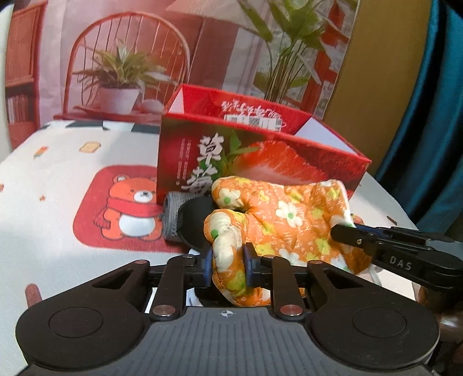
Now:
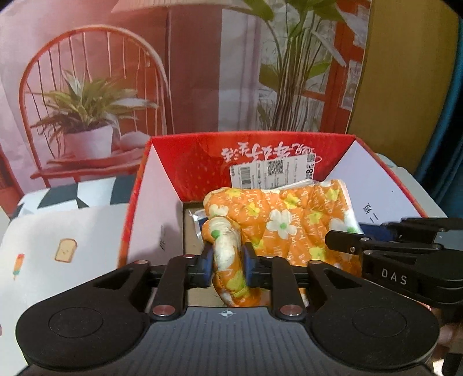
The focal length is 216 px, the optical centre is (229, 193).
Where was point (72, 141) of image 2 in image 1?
[103, 94]
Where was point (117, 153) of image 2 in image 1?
[135, 112]
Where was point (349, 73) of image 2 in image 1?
[323, 90]
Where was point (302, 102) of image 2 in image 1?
hidden
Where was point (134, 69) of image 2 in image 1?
[169, 53]
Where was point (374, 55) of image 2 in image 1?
[345, 78]
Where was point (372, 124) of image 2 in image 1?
[338, 133]
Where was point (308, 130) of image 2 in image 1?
hidden
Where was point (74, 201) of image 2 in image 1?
[100, 127]
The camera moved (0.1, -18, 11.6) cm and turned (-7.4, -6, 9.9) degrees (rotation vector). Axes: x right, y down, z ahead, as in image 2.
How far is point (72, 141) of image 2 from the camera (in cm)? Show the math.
Same point in image 1: (103, 94)
Lens distortion: too large to triangulate
Depth by eye ~ 42.0 cm
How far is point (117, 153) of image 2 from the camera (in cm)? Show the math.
Same point in image 1: (135, 112)
Lens distortion: too large to triangulate
Depth by eye ~ 47.8 cm
